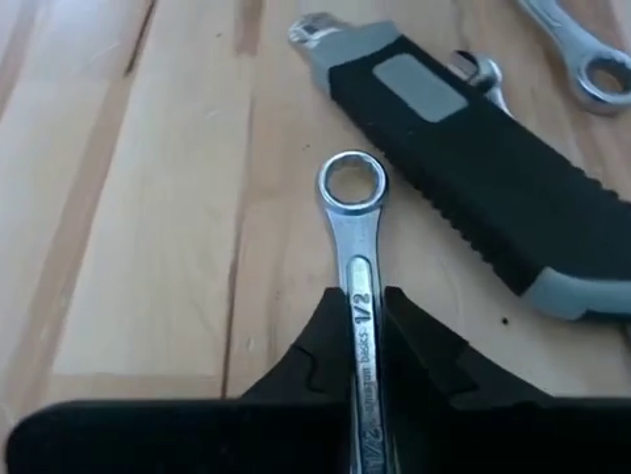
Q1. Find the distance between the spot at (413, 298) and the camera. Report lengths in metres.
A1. Approximately 0.088 m

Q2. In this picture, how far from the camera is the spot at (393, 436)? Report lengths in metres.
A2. Approximately 0.088 m

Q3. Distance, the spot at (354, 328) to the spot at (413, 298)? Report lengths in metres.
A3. Approximately 0.014 m

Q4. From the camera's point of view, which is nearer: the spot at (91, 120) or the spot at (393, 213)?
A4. The spot at (393, 213)

